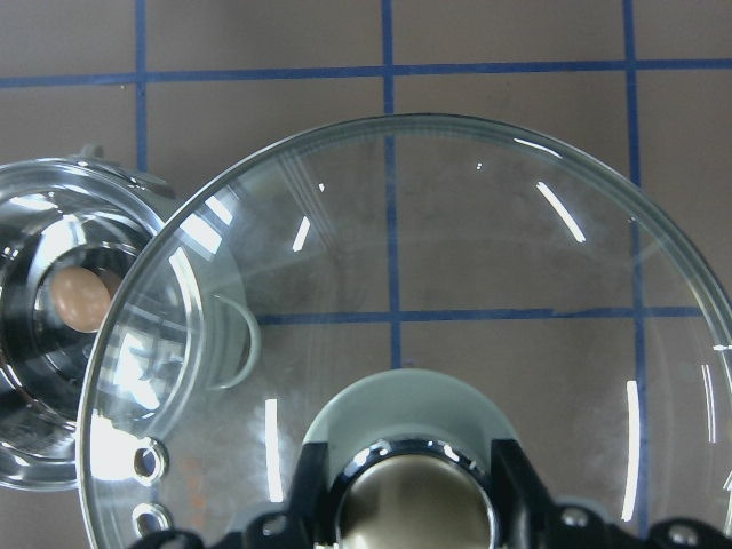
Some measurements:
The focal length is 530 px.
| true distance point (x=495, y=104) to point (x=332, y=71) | 0.163 metres |
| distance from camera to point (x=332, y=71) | 0.515 metres |
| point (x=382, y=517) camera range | 0.128 metres |
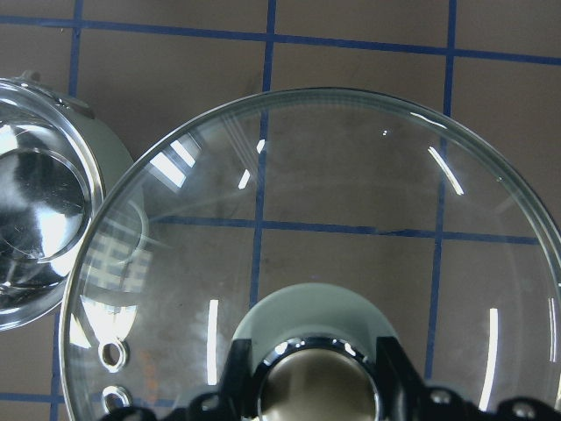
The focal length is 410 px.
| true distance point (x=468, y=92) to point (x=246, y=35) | 0.296 metres |
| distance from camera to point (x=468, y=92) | 0.526 metres |
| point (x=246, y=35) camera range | 0.513 metres |
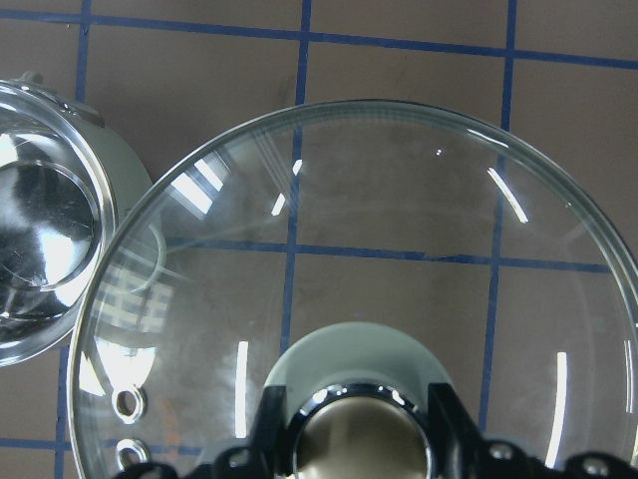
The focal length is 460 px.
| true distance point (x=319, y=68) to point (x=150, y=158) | 0.213 metres |
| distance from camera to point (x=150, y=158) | 0.510 metres |
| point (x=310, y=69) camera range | 0.516 metres |
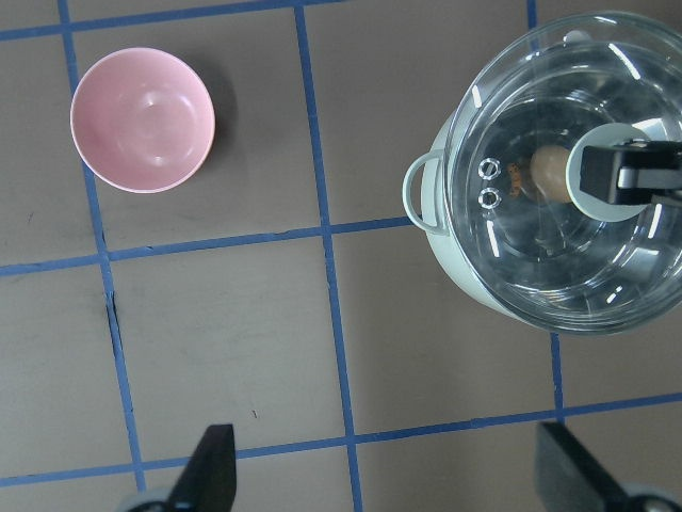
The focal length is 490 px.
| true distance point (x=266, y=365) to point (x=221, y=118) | 0.270 metres |
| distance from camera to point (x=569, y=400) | 0.558 metres |
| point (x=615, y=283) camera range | 0.457 metres |
